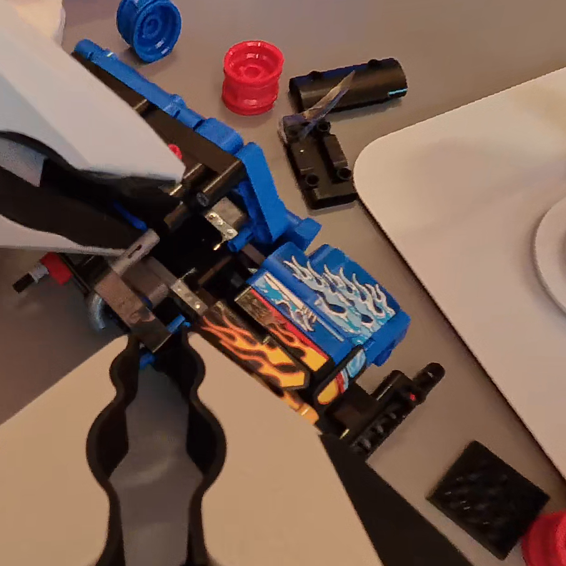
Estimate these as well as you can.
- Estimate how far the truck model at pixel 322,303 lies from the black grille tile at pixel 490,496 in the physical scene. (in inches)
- A string stretched from the black grille tile at pixel 490,496 to the truck model at pixel 322,303 would measure 4.2 in.
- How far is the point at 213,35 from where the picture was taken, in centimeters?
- The distance between the lens and the point at 213,35 is 33.4 cm.
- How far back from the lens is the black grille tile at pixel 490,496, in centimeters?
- From the lens, the black grille tile at pixel 490,496 is about 20.6 cm away.
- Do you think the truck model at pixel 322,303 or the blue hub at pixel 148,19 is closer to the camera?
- Of the truck model at pixel 322,303 and the blue hub at pixel 148,19, the one in front from the camera's view is the truck model.
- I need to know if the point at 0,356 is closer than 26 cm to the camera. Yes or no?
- Yes
